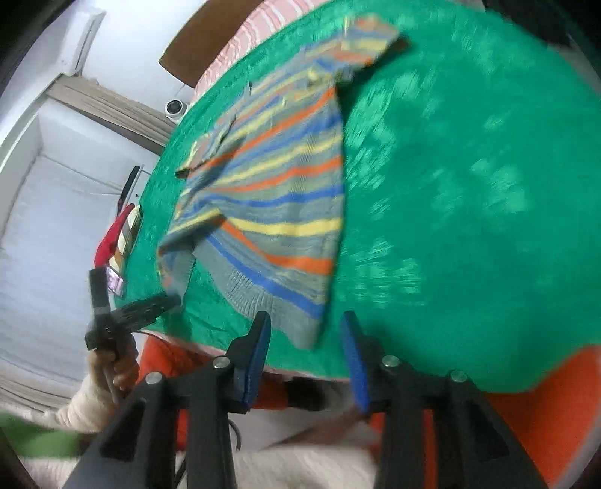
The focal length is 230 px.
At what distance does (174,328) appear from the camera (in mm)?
291

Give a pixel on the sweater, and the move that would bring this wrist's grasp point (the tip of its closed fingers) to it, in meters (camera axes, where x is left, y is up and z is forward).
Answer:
(278, 196), offset (0.024, 0.090, 0.068)

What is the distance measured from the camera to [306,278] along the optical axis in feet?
0.515

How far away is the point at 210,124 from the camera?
493 mm

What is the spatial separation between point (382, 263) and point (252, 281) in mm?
112

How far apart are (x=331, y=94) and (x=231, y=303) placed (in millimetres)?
229

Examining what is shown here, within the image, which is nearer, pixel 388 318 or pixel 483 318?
pixel 483 318

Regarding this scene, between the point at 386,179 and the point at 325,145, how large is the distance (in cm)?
7.0

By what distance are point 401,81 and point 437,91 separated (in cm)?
4.1

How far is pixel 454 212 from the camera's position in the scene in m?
0.105

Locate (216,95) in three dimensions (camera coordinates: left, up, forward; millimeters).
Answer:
(326, 593, 651)

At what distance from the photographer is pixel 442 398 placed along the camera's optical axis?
58 mm

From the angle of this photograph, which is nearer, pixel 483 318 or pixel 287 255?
pixel 483 318

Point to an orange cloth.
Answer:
[544, 413]

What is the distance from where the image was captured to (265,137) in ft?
0.823

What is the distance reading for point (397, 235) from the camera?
124mm

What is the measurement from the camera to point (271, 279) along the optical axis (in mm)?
178

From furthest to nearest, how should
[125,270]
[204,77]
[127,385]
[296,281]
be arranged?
[204,77]
[125,270]
[127,385]
[296,281]

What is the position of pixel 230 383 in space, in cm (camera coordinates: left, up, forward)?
(2.6, -4.4, 6.9)
